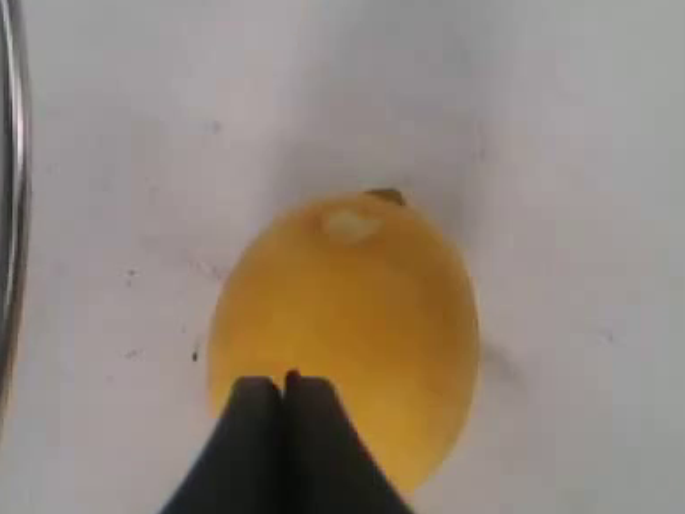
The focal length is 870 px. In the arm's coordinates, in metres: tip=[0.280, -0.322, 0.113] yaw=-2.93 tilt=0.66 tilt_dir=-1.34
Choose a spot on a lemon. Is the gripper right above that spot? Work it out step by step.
Lemon: at (351, 311)
Going straight down, the gripper lands at: (281, 459)
Offset right in the picture ~ 0.013 m
Offset up in the picture ~ 0.025 m
Picture right, in the arm's axes = (cos(yaw), sin(yaw)) = (cos(-2.93), sin(-2.93)) = (-0.978, -0.210)
Picture up, in the arm's axes = (-sin(yaw), cos(yaw)) = (0.210, -0.978)
Move = offset right * picture right + offset up * picture up = 0.013 * (-0.978, -0.210) + 0.025 * (0.210, -0.978) = (-0.007, -0.027) m
New position = tip + move = (0.280, -0.322) + (-0.007, -0.027) = (0.273, -0.349) m
Distance to move = sqrt((-0.007)**2 + (-0.027)**2) = 0.028 m
Lined up (within 0.02 m)? 0.028 >= 0.02, so no
